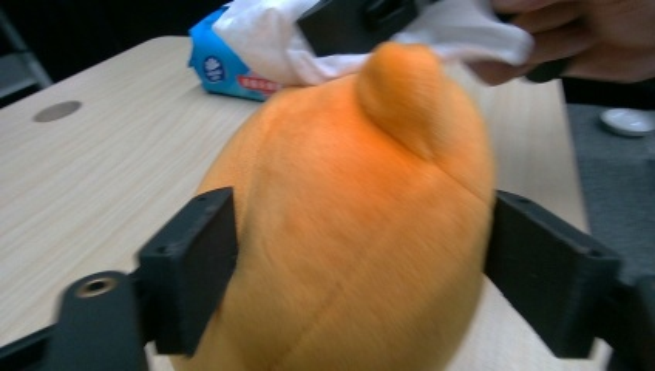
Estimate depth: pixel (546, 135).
26.9 centimeters from the camera.

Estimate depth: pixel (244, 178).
9.2 centimeters from the camera.

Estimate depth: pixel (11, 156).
31.6 centimeters from the camera.

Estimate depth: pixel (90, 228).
23.5 centimeters from the camera.

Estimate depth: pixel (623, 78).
17.2 centimeters from the camera.

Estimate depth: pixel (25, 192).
27.3 centimeters from the camera.

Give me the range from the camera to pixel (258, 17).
It's about 10.4 centimeters away.

